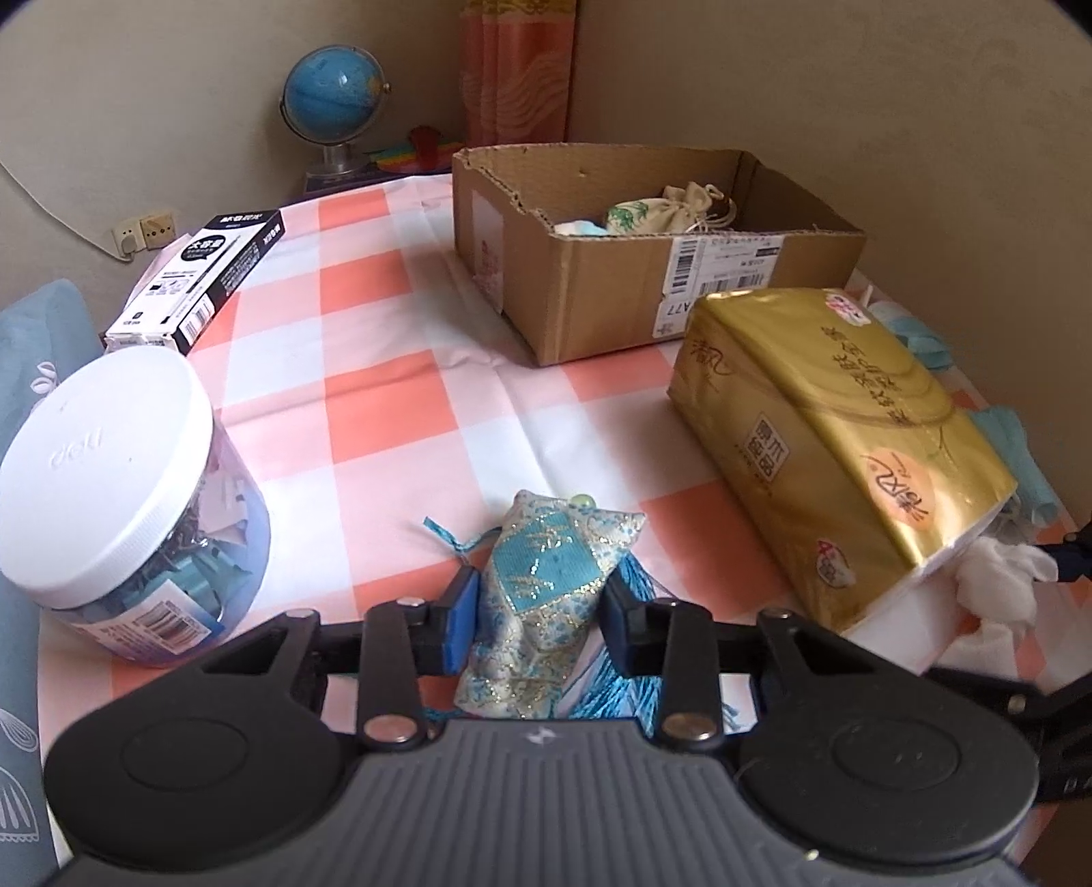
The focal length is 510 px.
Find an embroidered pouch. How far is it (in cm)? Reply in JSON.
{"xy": [546, 579], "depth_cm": 13.2}
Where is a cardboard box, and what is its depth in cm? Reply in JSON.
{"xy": [613, 301], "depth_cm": 22.3}
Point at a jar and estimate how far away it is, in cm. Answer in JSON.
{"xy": [117, 491], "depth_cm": 10.8}
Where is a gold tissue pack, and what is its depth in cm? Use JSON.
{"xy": [846, 437], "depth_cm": 14.5}
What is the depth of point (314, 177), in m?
0.877
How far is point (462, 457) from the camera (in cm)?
20.9
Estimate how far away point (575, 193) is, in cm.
31.3
